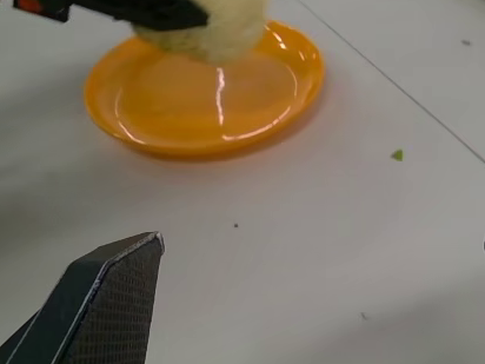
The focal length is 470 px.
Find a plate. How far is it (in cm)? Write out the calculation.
Pixel: (170, 105)
Opposite edges: (87, 107), (323, 78)
Size in pixels = √((323 − 87)² + (107 − 78)²) = 238 px
Physical size ≈ 18.8 cm
Depth = focal length × physical size ÷ size in pixels = 470 × 18.8 ÷ 238 = 37.1 cm
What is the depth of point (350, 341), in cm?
23.2
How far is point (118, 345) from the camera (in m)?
0.075
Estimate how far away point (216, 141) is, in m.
0.334
